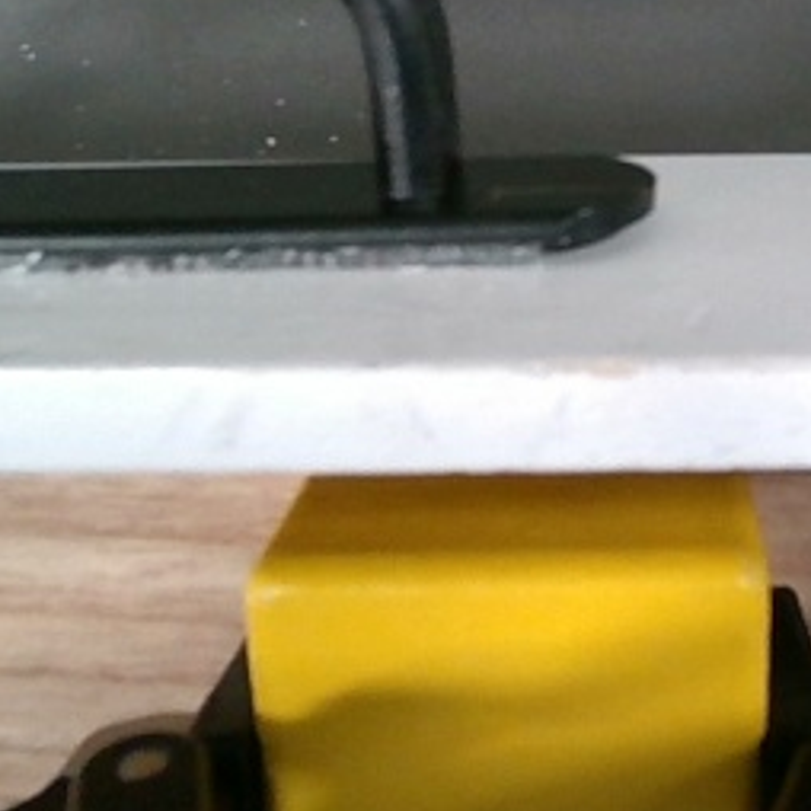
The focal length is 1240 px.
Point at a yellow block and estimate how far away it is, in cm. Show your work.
Position in the image: (506, 665)
Endpoints: (263, 734), (761, 734)
Apparent size = 761 − 263 = 498 px
Real size ≈ 4.8 cm
Distance = focal length × real size ÷ apparent size = 1240 × 4.8 ÷ 498 = 12.0 cm
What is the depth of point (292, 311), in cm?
10.4
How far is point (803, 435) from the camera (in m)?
0.093
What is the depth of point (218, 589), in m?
0.169
